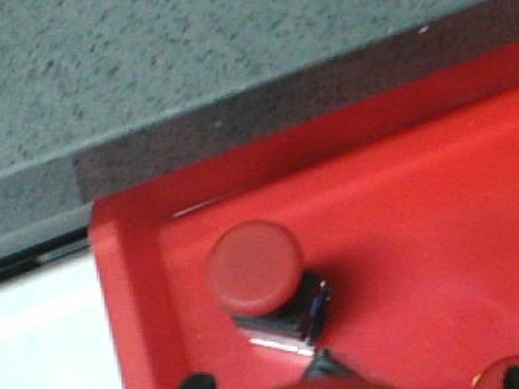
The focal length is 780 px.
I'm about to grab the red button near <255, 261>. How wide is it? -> About 3.5 cm
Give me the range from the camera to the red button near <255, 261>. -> About 29.7 cm
